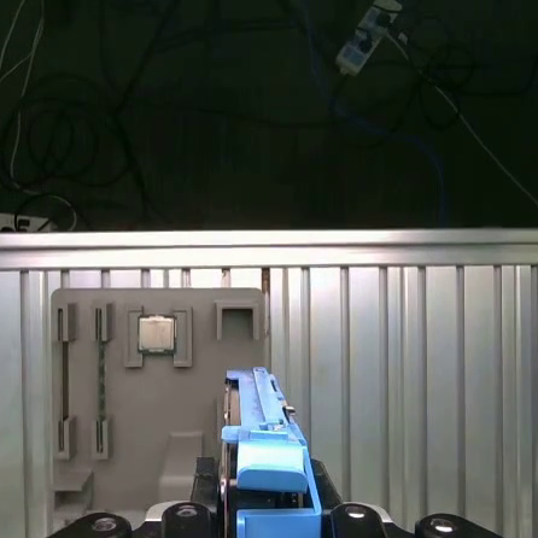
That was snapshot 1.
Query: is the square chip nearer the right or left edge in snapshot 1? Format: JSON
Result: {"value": "left"}
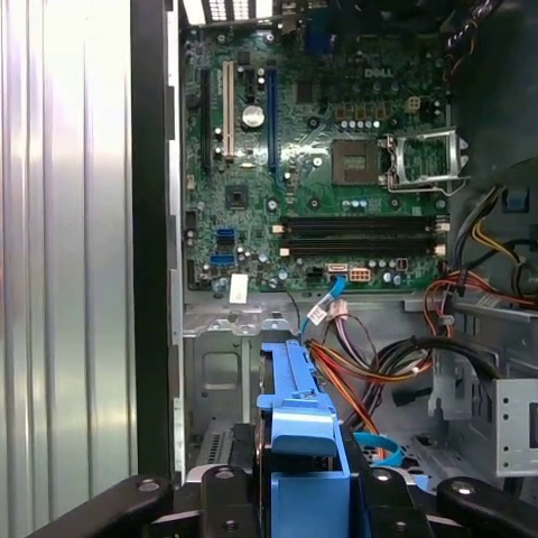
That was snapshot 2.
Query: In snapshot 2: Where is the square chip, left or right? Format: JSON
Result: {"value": "right"}
